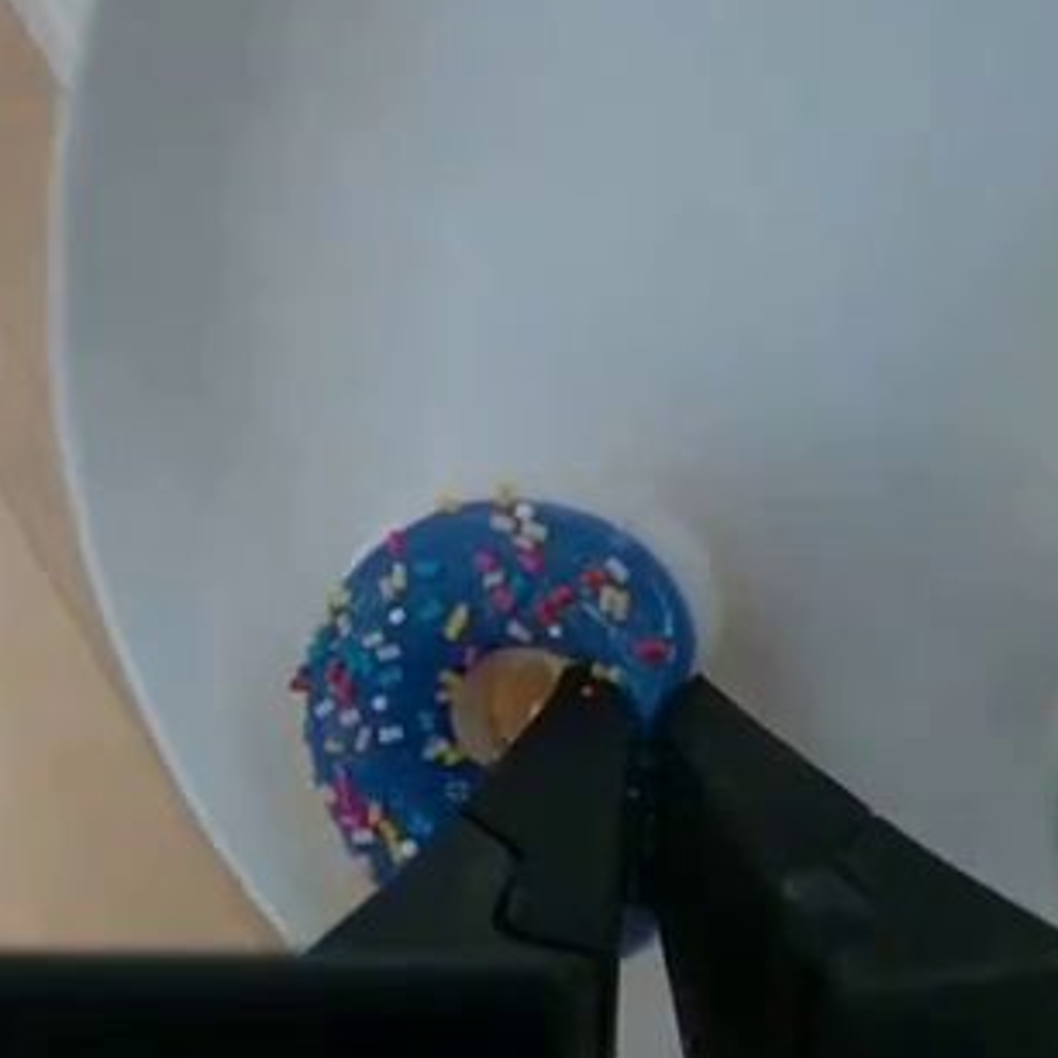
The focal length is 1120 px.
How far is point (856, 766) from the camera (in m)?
0.116
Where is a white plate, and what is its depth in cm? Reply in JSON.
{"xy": [639, 198], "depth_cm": 12.6}
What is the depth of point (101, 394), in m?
0.130
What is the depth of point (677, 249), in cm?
12.4
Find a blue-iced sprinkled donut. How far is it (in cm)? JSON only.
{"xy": [511, 570], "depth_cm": 10.3}
